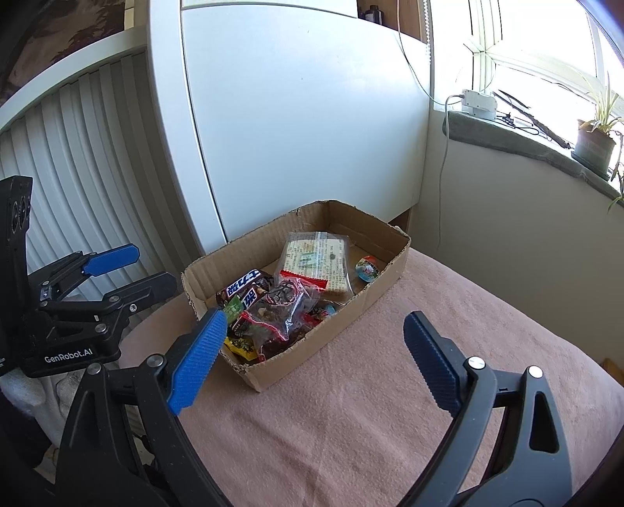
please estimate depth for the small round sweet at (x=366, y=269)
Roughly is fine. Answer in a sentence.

It's about 31 cm away.

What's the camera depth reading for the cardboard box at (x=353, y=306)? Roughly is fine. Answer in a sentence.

The depth is 24 cm.

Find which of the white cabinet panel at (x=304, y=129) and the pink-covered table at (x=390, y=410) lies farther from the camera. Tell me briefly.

Probably the white cabinet panel.

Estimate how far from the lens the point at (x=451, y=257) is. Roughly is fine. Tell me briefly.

Roughly 69 cm.

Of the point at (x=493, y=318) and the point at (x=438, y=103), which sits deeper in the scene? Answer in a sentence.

The farther one is the point at (x=438, y=103).

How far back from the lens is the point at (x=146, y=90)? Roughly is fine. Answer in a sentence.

I'd say 25 cm.

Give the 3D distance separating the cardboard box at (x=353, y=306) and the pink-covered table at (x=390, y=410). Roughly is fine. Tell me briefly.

12 cm or so.

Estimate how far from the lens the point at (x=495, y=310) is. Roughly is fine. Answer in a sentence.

I'd estimate 25 cm.

